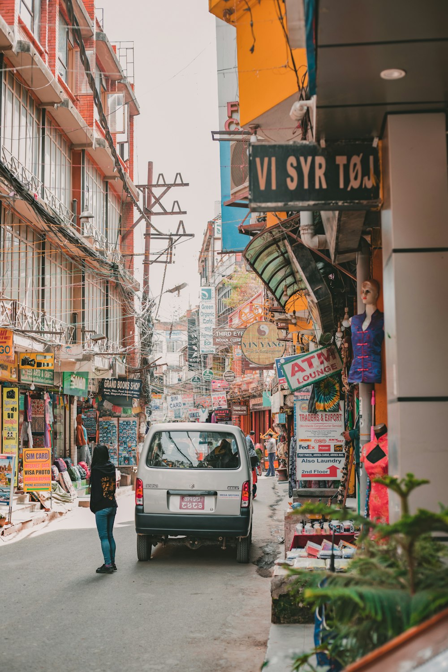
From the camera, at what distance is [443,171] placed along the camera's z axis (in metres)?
4.71

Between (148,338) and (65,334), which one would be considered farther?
(148,338)

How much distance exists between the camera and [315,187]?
4926 millimetres

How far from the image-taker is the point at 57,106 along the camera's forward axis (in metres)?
23.5

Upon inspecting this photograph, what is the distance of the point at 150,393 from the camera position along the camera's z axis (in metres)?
40.3

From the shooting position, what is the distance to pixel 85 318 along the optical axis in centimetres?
2806

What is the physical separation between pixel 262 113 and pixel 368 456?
5098 mm

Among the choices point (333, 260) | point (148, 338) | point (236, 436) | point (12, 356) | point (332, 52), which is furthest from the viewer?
point (148, 338)

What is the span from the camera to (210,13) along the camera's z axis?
9531 millimetres

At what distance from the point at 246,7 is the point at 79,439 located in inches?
774

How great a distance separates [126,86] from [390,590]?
1338 inches

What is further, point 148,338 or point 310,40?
point 148,338

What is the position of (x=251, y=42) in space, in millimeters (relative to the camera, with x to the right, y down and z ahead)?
(371, -3943, 9203)

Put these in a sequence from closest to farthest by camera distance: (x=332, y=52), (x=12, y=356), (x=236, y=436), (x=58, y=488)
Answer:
1. (x=332, y=52)
2. (x=236, y=436)
3. (x=12, y=356)
4. (x=58, y=488)

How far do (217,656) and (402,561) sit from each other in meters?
3.60

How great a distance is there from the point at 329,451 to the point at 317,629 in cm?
722

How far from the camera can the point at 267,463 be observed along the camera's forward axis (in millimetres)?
35656

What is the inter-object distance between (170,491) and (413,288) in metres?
6.67

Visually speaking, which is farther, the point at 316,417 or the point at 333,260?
the point at 316,417

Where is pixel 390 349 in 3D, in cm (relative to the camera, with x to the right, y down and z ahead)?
(117, 10, 480)

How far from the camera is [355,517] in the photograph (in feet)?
9.73

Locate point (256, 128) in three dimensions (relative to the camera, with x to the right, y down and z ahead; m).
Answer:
(0.45, -2.91, 9.62)

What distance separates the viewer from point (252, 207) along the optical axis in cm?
485
